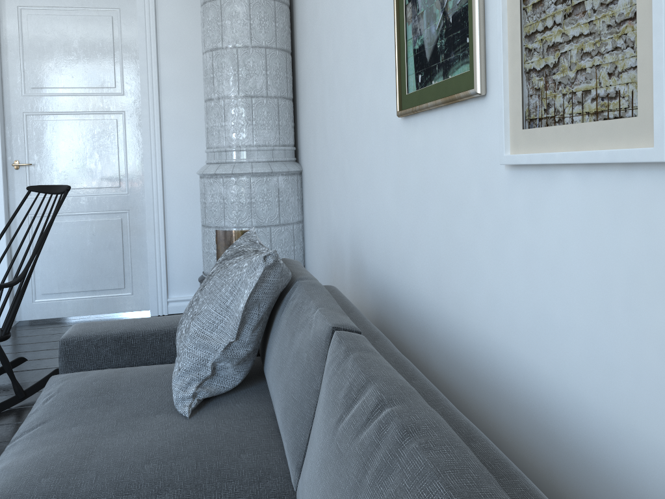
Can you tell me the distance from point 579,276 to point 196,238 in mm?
3566

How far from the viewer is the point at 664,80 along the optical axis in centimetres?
71

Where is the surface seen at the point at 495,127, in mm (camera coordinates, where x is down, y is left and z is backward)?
(-258, -346, -1196)

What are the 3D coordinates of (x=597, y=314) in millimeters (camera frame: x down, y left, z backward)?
(103, -422, -930)

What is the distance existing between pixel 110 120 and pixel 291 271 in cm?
273

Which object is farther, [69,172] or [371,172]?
[69,172]

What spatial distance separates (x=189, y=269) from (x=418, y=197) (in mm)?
2904

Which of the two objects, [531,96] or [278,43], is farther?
[278,43]

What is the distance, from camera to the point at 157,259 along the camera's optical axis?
13.7 ft

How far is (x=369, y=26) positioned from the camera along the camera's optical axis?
2043mm

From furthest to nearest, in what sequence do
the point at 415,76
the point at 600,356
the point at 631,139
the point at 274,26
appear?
the point at 274,26 → the point at 415,76 → the point at 600,356 → the point at 631,139

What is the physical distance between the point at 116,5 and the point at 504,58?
145 inches

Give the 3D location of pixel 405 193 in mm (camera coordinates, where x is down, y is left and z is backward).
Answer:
(-174, -230, -1789)

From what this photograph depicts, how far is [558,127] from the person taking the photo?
959mm

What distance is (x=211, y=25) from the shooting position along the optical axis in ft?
11.6

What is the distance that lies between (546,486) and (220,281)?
3.42 ft

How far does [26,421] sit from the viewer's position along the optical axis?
5.81 ft

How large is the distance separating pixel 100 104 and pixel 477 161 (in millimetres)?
3473

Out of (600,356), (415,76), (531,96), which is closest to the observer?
(600,356)

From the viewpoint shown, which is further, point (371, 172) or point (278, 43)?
point (278, 43)

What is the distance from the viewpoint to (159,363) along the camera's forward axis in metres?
2.17

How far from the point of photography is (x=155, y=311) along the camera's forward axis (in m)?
4.23

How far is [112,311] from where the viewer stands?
13.9 feet
